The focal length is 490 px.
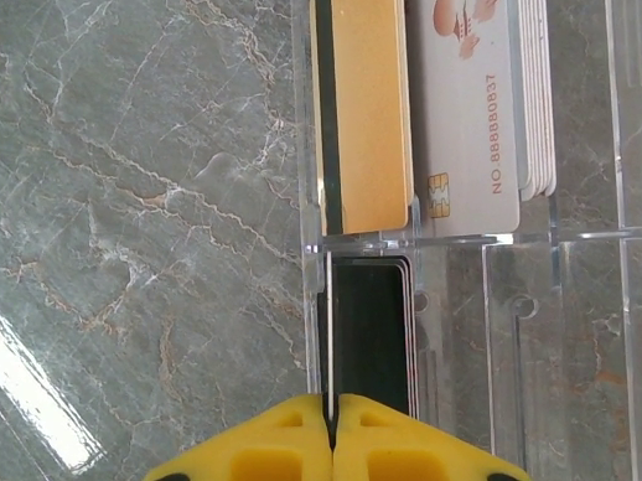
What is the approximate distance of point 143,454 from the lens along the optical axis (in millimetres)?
174

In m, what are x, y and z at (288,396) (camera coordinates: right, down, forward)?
(-0.012, 0.056, 0.174)

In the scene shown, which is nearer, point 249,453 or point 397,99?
point 249,453

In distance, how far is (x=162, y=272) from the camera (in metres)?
0.17

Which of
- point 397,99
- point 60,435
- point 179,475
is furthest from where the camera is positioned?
point 60,435

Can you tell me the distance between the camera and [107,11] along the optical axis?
0.18m

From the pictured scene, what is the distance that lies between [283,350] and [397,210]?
75 millimetres

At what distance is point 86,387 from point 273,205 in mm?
93

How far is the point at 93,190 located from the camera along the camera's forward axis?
175 millimetres

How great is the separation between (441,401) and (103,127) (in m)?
0.16

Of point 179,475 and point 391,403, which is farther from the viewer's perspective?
point 391,403

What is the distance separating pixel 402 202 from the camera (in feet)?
0.41

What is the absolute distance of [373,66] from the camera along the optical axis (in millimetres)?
136

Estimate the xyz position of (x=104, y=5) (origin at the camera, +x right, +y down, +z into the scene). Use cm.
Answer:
(-7.8, -8.5, 17.6)

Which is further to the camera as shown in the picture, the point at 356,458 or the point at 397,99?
the point at 397,99

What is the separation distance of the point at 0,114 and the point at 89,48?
39 mm

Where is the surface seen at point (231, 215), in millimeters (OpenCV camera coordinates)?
(-32, -9, 175)

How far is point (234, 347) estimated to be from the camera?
0.572ft

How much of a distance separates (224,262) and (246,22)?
87 millimetres

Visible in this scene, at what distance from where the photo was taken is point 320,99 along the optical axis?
168 mm

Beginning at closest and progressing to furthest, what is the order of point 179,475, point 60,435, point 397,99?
point 179,475
point 397,99
point 60,435

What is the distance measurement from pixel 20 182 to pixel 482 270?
169 mm

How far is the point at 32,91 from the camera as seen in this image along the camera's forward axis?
0.575 ft
